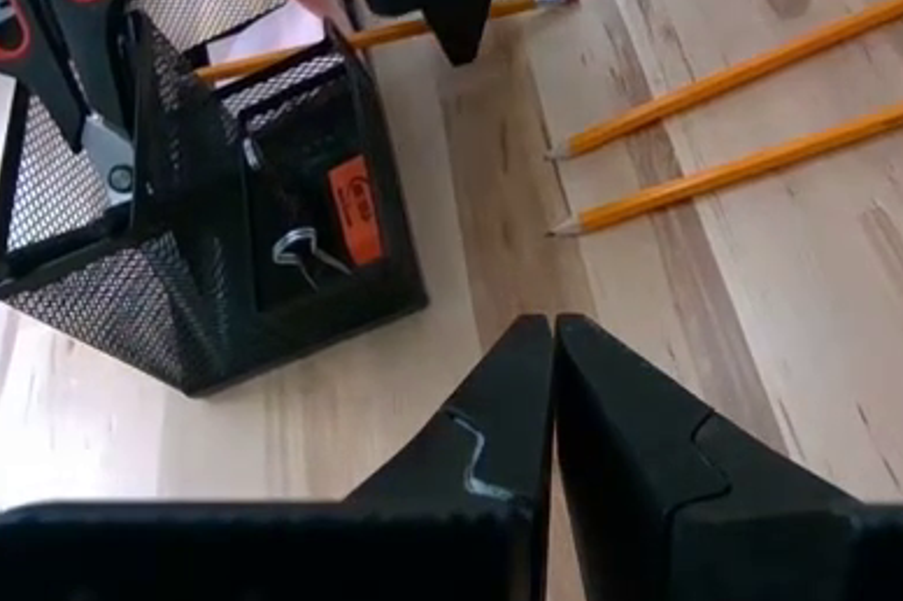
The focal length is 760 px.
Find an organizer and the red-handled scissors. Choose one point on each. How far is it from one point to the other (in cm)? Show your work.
Organizer: at (152, 276), depth ≈ 24.1 cm
Red-handled scissors: at (68, 43), depth ≈ 25.8 cm
Difference in the image plane ≈ 8.7 cm
Depth difference = 25.8 − 24.1 = 1.7 cm
Straight-line distance = √(difference in the image plane² + depth difference²) = √(8.7² + 1.7²) = 8.9 cm
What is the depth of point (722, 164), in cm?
27.6
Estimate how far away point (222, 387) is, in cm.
29.9
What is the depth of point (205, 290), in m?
0.261
